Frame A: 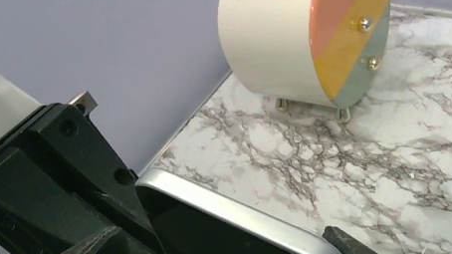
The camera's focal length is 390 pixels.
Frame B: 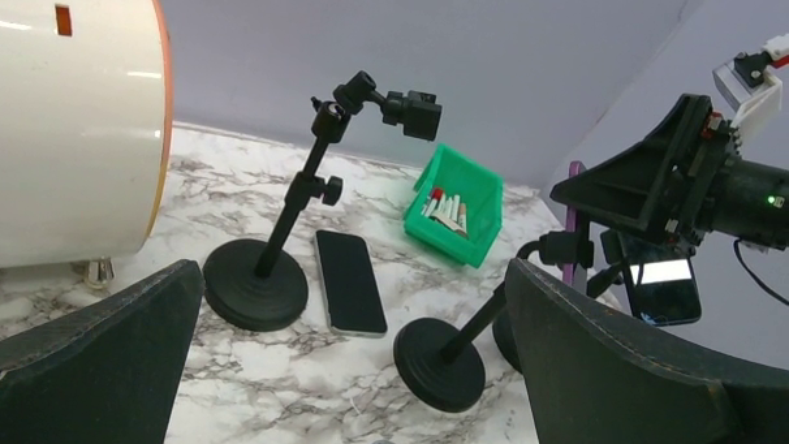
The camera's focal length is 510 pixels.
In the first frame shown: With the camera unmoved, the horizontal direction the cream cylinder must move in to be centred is left.
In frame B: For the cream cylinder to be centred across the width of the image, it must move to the right.
